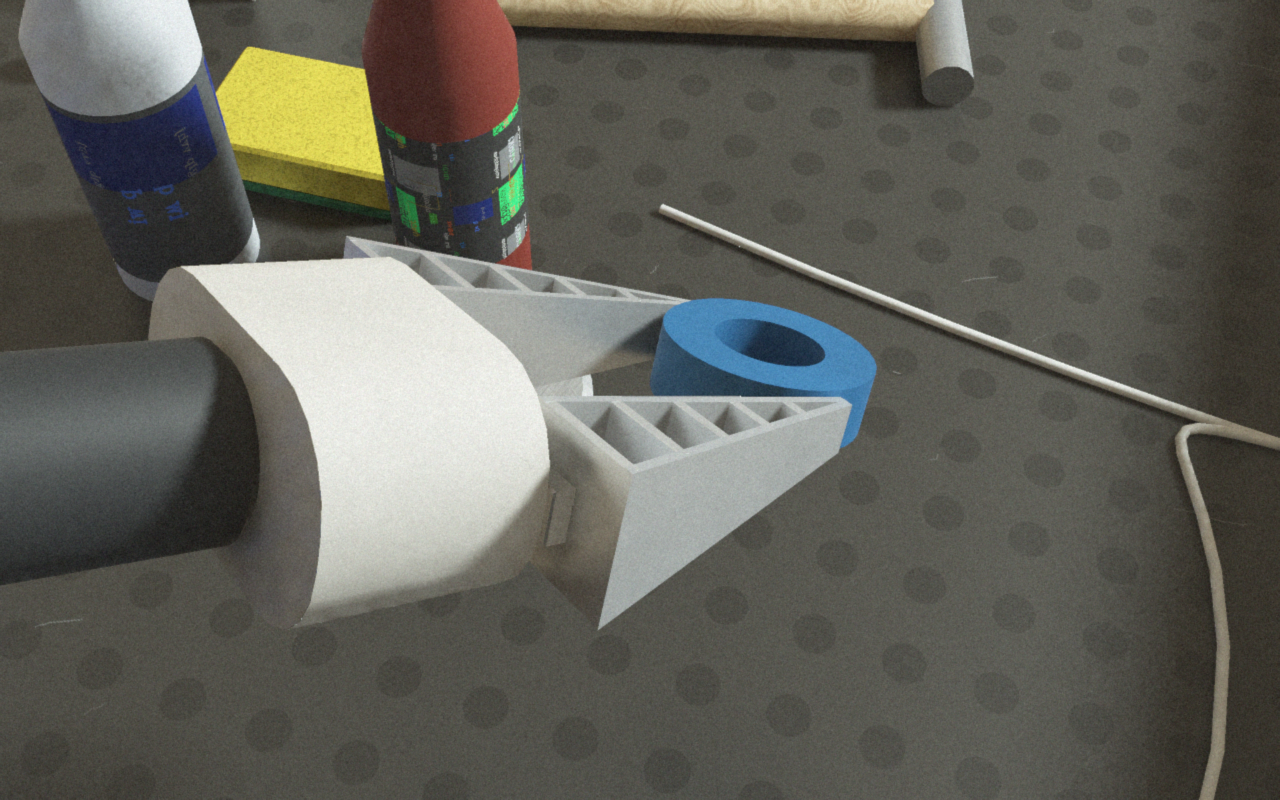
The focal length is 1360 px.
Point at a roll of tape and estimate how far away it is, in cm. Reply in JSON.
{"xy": [765, 339], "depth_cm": 39.9}
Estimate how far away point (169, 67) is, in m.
0.534
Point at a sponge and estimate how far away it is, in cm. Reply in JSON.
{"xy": [304, 131], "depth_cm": 65.5}
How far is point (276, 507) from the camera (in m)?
0.271
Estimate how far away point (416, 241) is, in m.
0.581
